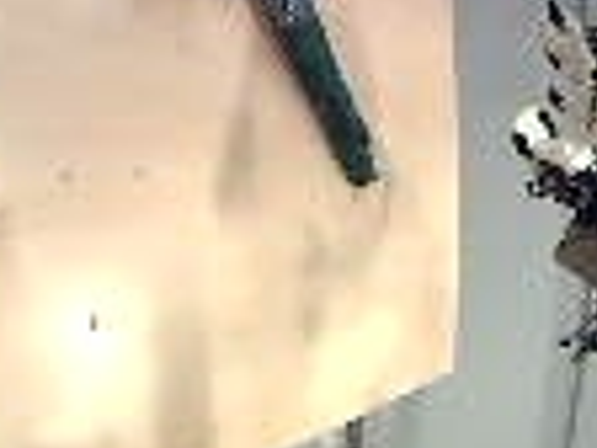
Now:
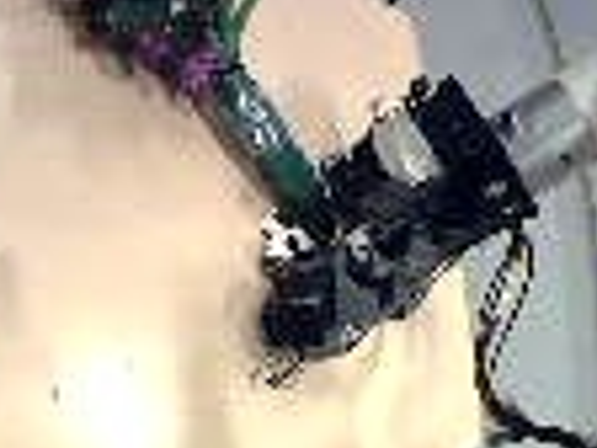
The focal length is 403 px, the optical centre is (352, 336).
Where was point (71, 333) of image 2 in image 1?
[91, 130]
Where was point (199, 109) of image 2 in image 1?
out of view
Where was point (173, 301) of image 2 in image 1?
[185, 129]
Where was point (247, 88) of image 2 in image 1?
out of view
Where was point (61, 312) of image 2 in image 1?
[87, 110]
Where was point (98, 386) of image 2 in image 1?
[103, 182]
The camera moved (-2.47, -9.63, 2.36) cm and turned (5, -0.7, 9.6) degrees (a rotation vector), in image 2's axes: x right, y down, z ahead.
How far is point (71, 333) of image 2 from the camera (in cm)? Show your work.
Match in image 1: (91, 130)
Lens distortion: too large to triangulate
Depth by eye ≈ 24.1 cm
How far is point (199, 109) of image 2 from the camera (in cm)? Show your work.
Match in image 1: out of view, so can't triangulate
Depth by eye ≈ 30.8 cm
